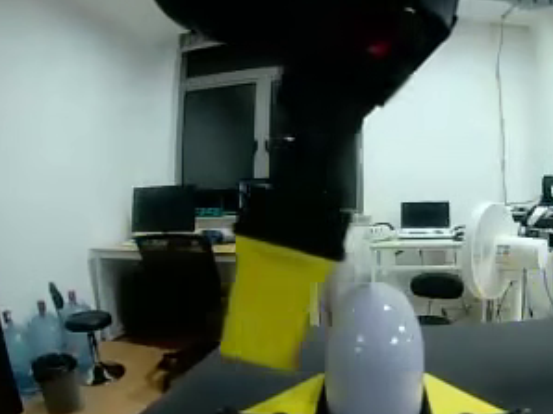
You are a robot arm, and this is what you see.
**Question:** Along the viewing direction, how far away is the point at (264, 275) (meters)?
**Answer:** 0.104 meters.

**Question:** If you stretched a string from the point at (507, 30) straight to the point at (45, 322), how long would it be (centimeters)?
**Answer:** 386.7 centimeters.

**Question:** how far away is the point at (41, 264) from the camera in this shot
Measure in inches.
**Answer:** 85.6 inches.

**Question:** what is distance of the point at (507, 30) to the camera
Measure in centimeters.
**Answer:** 254.8 centimeters.

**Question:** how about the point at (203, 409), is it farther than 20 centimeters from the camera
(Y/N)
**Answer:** Y.

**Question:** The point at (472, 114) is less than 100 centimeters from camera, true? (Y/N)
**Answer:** N.

